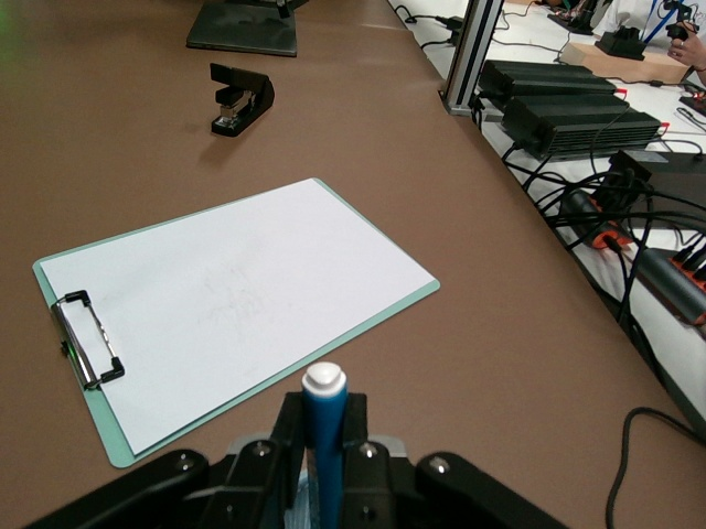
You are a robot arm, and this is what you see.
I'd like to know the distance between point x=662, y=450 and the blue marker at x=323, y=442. In the real scene, point x=662, y=450 and the blue marker at x=323, y=442 are separated by 0.323 m, point to point.
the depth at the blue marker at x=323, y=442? Looking through the camera, the blue marker at x=323, y=442 is about 0.145 m away.
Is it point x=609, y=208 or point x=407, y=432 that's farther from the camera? Looking at point x=609, y=208 and point x=407, y=432, the one further back is point x=609, y=208.
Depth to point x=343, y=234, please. The photo places point x=343, y=234 at a depth of 0.466 m.
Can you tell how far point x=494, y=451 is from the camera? The distance from the camera to point x=494, y=451 is 0.311 m.
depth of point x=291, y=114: From the look of it, point x=291, y=114 is 0.666 m from the camera.
